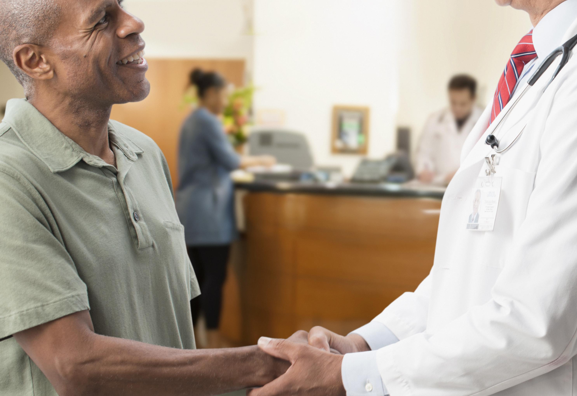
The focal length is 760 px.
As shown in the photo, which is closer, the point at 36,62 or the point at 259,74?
the point at 36,62

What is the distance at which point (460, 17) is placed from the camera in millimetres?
7853

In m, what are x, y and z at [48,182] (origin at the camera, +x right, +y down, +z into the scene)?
(-0.37, -0.03, 1.19)

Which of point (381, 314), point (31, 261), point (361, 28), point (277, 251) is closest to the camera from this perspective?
point (31, 261)

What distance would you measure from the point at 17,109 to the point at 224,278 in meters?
4.02

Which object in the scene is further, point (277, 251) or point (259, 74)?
point (259, 74)

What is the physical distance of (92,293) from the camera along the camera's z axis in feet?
3.96

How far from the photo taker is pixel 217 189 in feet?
17.0

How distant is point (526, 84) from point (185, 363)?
0.69m

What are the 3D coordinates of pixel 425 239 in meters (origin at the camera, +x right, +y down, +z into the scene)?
(0.78, 0.23, 4.36)

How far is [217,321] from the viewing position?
5.21m

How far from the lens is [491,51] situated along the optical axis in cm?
780

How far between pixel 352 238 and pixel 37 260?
356 centimetres

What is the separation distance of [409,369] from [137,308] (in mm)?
454

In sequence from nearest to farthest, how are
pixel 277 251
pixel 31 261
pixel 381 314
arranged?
pixel 31 261 → pixel 381 314 → pixel 277 251

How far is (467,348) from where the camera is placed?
113 cm

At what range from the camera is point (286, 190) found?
4.85 meters

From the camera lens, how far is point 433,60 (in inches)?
313

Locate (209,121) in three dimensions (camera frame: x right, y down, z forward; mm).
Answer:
(-541, -524, 5182)

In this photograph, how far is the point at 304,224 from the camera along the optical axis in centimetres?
479

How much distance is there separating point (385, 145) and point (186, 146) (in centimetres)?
313

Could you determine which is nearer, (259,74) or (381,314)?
(381,314)

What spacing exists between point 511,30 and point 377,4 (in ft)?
4.62
